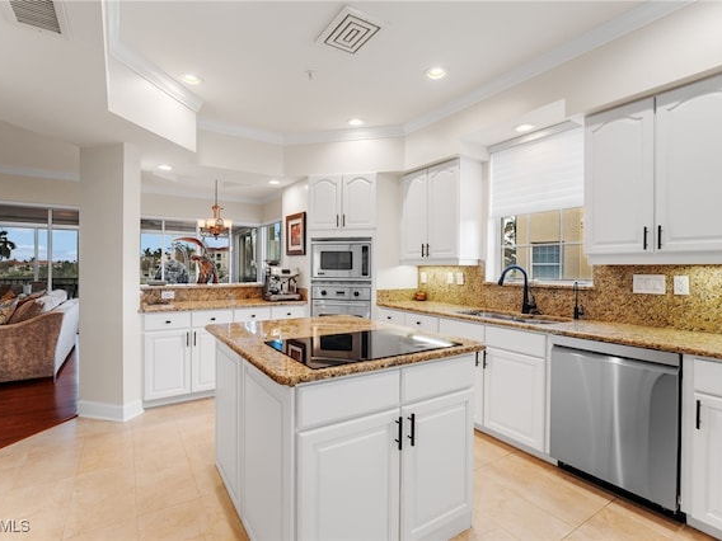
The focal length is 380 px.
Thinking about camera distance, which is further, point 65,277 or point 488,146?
point 65,277

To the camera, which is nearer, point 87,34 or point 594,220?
point 87,34

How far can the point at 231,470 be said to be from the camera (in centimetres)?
200

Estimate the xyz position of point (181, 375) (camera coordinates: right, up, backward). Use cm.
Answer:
(-169, -98, -347)

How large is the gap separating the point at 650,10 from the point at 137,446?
4246 mm

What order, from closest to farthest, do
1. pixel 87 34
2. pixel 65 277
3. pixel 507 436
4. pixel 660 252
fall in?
pixel 87 34
pixel 660 252
pixel 507 436
pixel 65 277

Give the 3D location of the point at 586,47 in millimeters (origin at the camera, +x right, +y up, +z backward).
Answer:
(1433, 1423, -2452)

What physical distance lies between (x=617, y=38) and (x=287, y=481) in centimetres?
297

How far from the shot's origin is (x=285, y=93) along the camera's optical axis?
3158 mm

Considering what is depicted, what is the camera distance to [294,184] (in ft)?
15.1

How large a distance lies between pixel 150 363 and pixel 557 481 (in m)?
3.27

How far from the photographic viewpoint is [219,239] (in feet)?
24.6

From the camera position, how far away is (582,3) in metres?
2.14

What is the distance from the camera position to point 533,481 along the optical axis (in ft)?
7.56

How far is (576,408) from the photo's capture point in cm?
230

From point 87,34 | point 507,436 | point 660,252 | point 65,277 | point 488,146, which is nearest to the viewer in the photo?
point 87,34

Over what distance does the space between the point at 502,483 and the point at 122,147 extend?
3774 millimetres

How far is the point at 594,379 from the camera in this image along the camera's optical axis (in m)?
2.21

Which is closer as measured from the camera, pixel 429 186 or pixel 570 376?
pixel 570 376

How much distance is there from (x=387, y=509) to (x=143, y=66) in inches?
124

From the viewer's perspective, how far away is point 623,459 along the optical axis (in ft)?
6.89

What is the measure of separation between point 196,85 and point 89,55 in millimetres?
1229

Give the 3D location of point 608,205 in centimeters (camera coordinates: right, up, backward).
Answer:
(155, 41, -243)
